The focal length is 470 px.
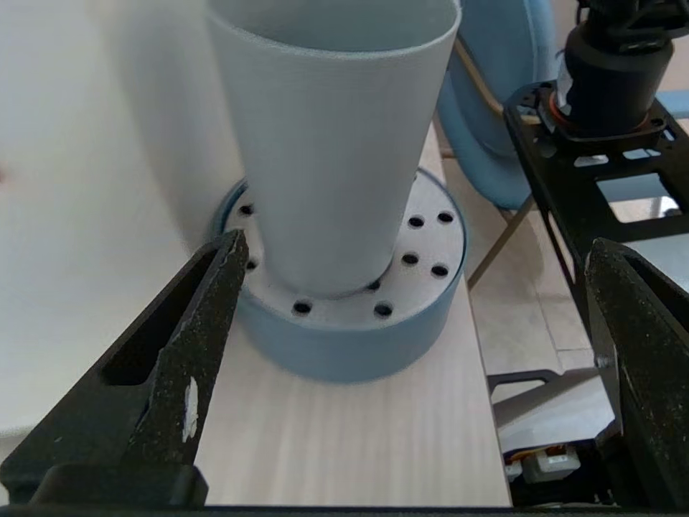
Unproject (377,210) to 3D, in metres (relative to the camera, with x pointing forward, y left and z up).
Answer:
(0.178, -0.013, 0.018)

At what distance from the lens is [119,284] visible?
19.3 centimetres

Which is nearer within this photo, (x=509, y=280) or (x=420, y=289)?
(x=420, y=289)

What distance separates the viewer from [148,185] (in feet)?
0.592

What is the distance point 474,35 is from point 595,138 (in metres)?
0.383

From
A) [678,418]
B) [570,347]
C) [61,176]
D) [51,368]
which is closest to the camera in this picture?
[678,418]

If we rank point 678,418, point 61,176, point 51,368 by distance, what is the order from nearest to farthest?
1. point 678,418
2. point 61,176
3. point 51,368

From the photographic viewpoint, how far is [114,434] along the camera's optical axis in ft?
0.231

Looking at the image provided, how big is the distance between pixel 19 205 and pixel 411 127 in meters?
0.125

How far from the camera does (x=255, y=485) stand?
213 millimetres

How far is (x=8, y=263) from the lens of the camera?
162mm

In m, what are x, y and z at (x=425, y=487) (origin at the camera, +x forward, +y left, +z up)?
(0.205, -0.037, -0.102)

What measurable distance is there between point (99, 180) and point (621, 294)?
16.1 cm

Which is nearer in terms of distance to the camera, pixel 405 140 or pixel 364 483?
pixel 405 140

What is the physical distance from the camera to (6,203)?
0.149 meters

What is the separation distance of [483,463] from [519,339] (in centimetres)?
97.3

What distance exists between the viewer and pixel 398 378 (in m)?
0.236

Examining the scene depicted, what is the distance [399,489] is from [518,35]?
0.607 m

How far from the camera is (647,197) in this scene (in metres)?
0.370

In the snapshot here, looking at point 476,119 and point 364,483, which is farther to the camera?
point 476,119

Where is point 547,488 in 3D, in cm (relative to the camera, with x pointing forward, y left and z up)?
(76.5, -34.4, -39.0)

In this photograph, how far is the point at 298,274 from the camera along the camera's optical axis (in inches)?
8.10

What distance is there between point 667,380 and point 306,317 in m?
0.146
